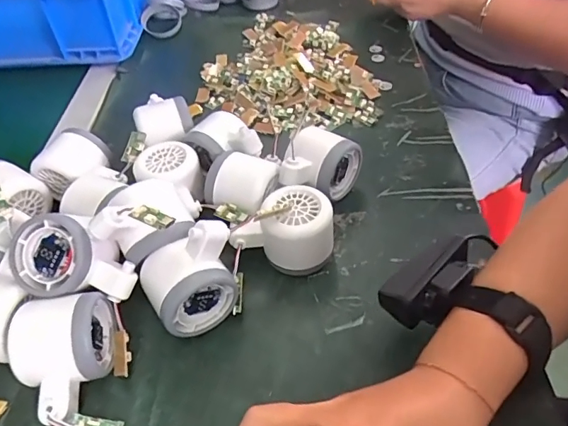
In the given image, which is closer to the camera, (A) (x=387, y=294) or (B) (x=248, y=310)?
(A) (x=387, y=294)

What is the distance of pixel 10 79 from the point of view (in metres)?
0.650

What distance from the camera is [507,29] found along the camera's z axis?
0.600m

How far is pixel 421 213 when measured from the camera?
1.411 feet

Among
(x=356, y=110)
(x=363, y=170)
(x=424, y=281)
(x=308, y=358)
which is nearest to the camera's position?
(x=424, y=281)

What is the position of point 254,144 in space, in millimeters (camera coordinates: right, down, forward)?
(-26, -62, 427)

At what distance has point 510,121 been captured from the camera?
744 millimetres

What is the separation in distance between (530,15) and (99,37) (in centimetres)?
54.0

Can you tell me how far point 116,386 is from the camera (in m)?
0.330

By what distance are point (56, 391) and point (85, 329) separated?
0.042 meters

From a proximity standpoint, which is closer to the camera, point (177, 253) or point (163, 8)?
point (177, 253)

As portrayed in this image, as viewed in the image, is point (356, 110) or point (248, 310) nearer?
point (248, 310)

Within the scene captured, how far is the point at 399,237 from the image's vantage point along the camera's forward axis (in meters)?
0.412

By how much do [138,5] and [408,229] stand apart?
0.569m

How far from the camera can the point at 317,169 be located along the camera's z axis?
16.34 inches

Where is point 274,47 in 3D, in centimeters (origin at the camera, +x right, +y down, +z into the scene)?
(-1.3, -22.5, 64.0)

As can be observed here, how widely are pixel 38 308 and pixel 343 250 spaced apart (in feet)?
0.776

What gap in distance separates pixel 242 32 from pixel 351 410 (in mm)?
576

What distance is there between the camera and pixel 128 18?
0.655 m

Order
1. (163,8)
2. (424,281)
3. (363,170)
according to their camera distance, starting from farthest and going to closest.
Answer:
(163,8) → (363,170) → (424,281)

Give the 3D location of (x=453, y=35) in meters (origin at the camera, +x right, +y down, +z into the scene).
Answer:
(0.259, -0.272, 0.719)

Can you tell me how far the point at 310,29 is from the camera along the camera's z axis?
25.53 inches

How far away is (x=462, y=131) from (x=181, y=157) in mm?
485
